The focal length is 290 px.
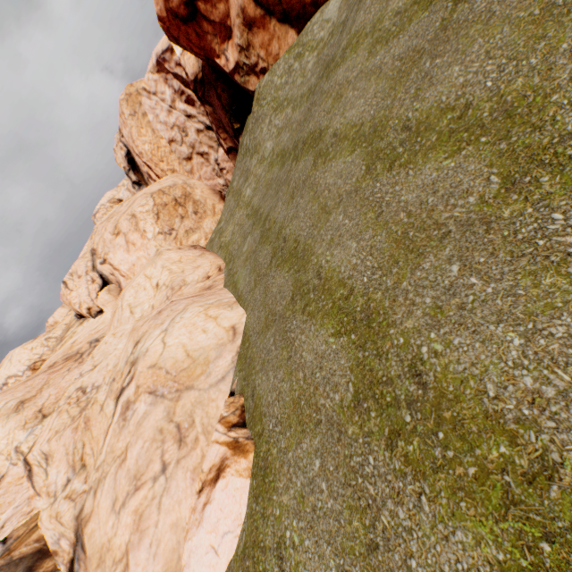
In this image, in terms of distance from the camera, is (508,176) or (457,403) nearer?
(457,403)

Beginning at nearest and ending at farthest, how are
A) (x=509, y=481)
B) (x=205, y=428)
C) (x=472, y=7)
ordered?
(x=509, y=481)
(x=472, y=7)
(x=205, y=428)

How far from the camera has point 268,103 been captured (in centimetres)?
1927

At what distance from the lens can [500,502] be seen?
2.19 m

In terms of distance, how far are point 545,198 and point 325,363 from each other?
334 centimetres

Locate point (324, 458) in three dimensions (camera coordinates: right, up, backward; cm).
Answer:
(52, -233, -385)

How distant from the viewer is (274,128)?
58.6 feet

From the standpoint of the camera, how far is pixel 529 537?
201 cm

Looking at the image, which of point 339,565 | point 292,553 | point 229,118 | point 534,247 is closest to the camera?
point 534,247

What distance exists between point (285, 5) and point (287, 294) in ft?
64.5

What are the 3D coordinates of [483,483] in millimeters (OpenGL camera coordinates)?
(1599, -1599, -2311)

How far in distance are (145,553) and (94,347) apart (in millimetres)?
21679

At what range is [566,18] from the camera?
3.27 metres

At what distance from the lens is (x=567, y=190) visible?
265 cm

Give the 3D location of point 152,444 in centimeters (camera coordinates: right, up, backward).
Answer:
(-374, -444, -800)

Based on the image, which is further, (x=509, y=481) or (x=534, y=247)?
(x=534, y=247)

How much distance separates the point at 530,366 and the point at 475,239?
1.47 meters

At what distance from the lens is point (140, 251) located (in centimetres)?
2648

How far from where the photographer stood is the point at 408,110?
5328 millimetres

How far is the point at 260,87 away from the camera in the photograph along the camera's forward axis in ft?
68.6

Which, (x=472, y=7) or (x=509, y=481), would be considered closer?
(x=509, y=481)

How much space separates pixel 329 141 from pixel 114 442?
1111cm

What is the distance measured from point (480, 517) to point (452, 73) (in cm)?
581
